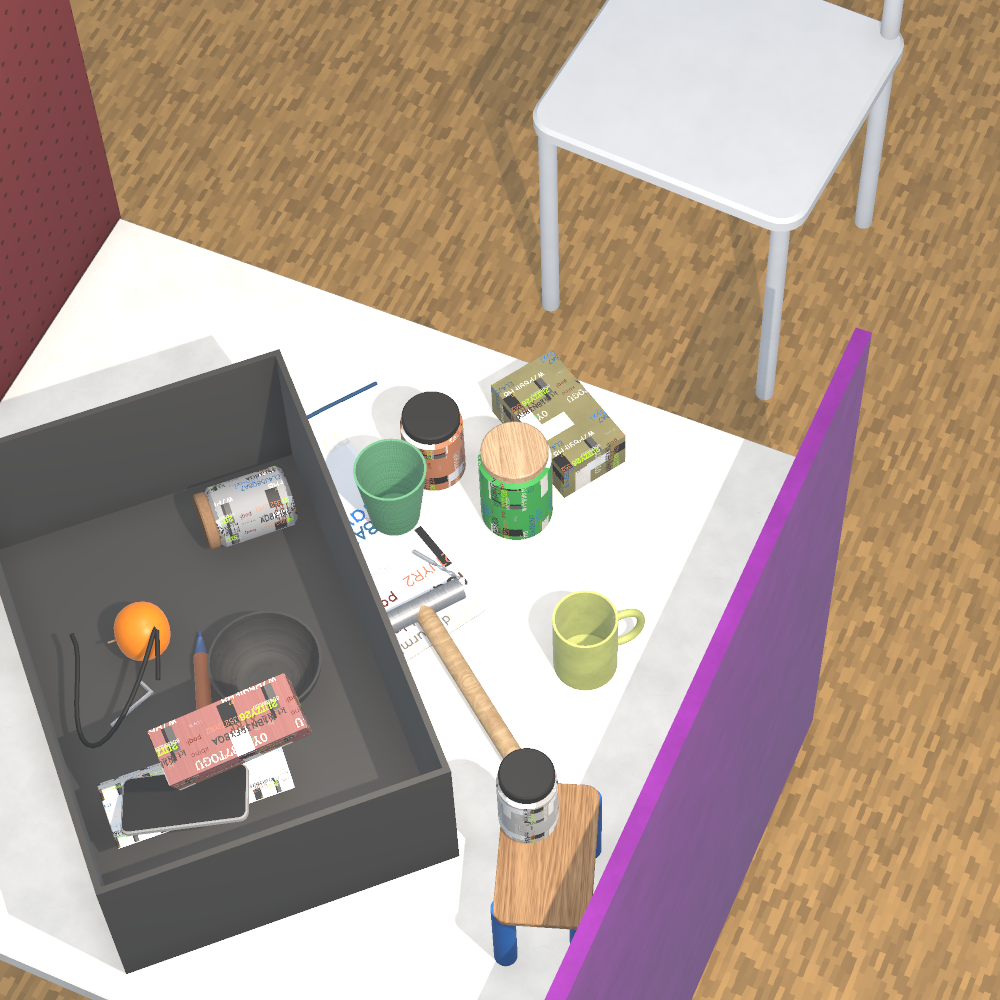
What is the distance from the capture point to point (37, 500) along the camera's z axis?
328.7 centimetres

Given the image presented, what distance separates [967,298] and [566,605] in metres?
1.422

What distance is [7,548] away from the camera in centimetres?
334.4

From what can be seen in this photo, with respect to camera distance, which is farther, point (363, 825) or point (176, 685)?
point (176, 685)

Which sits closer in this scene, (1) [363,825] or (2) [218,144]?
(1) [363,825]

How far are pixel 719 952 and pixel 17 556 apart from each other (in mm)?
1147

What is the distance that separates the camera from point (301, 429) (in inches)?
126.21

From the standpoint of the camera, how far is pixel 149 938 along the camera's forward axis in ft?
9.815

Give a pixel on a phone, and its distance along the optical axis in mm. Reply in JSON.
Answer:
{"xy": [184, 805], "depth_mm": 3027}

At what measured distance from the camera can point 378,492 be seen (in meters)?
3.355

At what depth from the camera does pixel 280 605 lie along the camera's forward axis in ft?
10.795

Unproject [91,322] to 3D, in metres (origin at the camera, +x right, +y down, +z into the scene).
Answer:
(-0.533, -0.232, 3.527)

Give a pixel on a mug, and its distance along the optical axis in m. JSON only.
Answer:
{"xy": [589, 638], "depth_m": 3.253}

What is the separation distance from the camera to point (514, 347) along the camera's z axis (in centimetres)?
432.4

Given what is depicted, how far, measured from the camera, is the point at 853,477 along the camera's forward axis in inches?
164.43

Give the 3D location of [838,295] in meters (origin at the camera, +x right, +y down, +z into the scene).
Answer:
(0.546, -0.330, 4.360)

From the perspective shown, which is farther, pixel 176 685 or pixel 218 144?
pixel 218 144

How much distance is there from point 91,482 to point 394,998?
0.745 m

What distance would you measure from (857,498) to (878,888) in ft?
2.127
